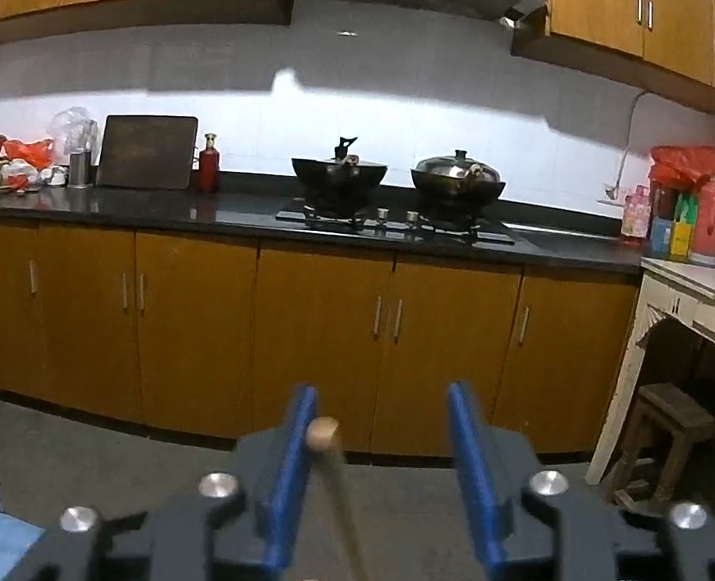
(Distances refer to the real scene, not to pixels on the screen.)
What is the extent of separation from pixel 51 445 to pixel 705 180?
2671 millimetres

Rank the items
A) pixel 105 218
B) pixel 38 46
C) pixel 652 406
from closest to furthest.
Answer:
pixel 652 406, pixel 105 218, pixel 38 46

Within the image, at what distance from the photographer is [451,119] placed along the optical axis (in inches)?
69.53

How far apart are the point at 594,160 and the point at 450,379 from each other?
1163mm

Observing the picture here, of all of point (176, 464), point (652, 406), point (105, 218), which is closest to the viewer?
point (652, 406)

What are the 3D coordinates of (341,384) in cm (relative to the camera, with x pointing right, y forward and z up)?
(-5.1, 143.7, -28.7)

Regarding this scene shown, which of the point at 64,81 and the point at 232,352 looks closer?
the point at 232,352

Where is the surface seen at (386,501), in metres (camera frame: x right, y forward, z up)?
(0.084, 1.359, -0.648)

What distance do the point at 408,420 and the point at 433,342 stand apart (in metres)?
0.280

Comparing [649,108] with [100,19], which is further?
[649,108]

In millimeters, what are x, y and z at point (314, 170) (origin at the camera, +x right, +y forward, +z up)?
(-135, 1457, 374)

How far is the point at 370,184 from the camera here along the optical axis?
1.502 m

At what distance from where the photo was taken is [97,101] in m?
1.720

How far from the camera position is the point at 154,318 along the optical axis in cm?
136.7

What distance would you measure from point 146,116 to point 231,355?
3.502ft

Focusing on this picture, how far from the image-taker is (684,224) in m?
1.642

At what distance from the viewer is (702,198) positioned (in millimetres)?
1516

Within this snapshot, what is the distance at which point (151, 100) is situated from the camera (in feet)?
5.674

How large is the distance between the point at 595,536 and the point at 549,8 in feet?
5.581

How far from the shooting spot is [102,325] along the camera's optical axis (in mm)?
1376

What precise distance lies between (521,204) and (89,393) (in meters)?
1.812

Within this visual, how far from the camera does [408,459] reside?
5.105ft

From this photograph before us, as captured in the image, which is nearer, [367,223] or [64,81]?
[367,223]
